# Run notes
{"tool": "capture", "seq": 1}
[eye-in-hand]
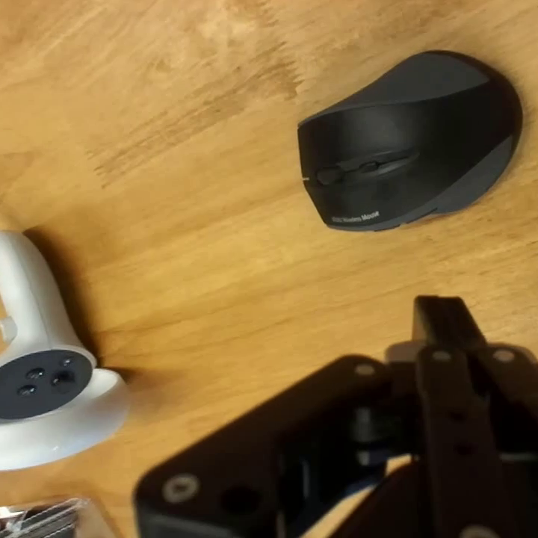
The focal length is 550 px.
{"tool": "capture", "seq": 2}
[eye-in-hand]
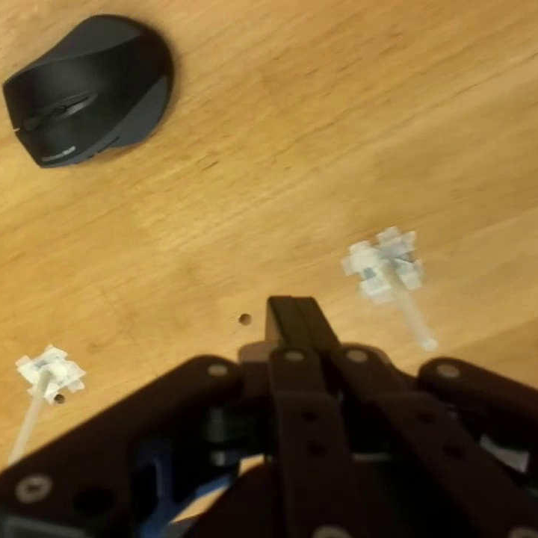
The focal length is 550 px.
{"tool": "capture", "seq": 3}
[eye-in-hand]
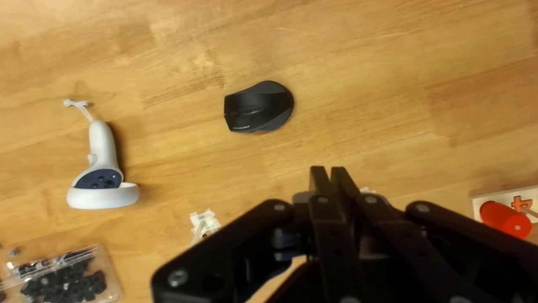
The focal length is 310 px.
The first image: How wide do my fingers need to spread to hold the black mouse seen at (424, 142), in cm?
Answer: about 6.8 cm
